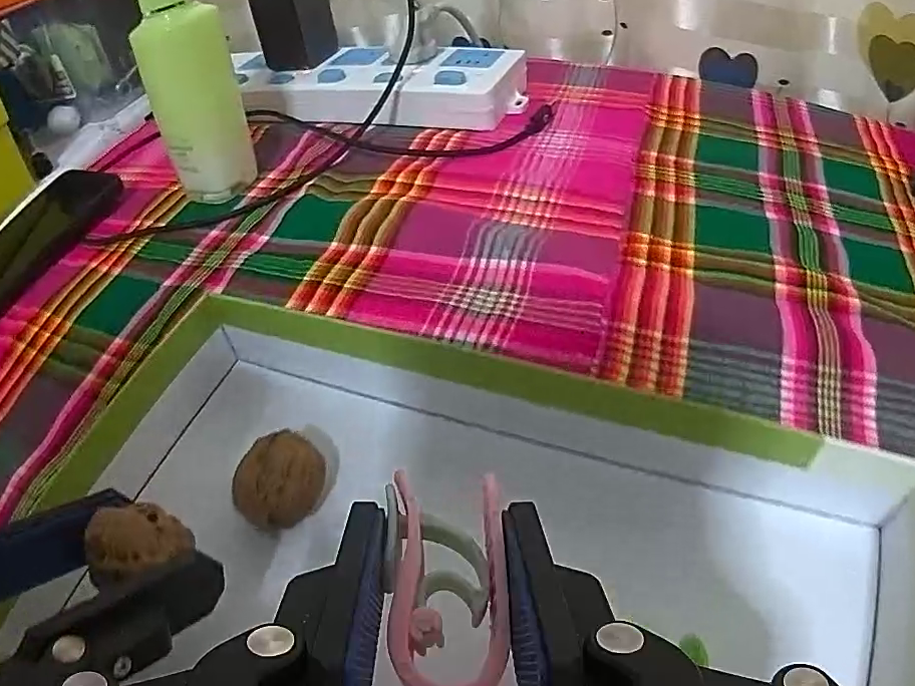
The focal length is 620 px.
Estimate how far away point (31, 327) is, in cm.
26.7
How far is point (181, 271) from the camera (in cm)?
28.1
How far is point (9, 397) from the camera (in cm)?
23.9
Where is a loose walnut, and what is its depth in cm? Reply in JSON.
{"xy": [281, 479], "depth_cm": 16.9}
